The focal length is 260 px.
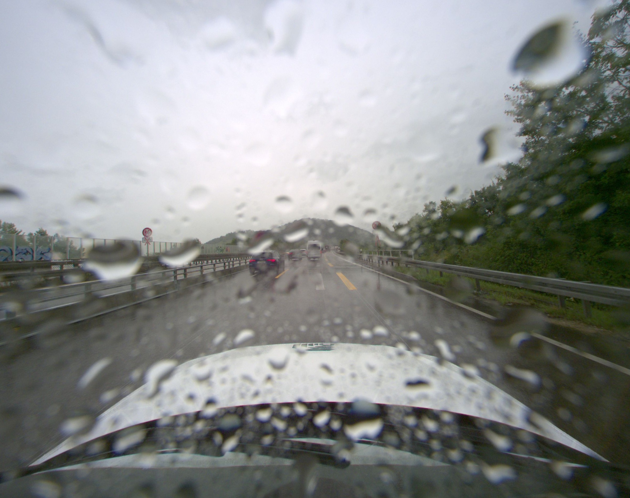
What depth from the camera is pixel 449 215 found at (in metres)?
30.4

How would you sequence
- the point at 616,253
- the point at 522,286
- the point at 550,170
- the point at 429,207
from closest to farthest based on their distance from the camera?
the point at 522,286 → the point at 616,253 → the point at 550,170 → the point at 429,207

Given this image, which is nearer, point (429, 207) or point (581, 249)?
point (581, 249)

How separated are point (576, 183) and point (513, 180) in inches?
127

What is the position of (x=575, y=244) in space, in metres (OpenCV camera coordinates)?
(8.67, -0.15, 8.73)

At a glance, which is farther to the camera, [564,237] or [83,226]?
[83,226]

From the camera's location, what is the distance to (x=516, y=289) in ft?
25.7

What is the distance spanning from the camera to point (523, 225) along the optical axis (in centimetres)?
1214

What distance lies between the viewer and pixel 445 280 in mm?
9895

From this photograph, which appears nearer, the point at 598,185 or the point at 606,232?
the point at 598,185

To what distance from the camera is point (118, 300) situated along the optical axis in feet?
22.6

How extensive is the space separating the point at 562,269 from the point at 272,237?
488 inches

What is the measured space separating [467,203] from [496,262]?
1840 cm

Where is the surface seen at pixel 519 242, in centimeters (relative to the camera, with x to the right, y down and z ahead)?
(833, -26, 1064)

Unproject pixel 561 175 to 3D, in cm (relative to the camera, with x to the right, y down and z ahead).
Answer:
(826, -244, 875)

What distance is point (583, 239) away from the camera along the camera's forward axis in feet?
30.1

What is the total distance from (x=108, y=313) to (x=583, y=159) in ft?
46.8

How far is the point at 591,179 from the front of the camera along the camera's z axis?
797cm

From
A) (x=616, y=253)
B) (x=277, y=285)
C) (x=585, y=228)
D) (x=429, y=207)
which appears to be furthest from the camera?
(x=429, y=207)

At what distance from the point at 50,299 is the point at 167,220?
56.0ft

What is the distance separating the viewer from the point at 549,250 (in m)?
10.0

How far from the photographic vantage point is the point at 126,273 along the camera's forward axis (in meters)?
17.1

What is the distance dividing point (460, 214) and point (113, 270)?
32176 millimetres
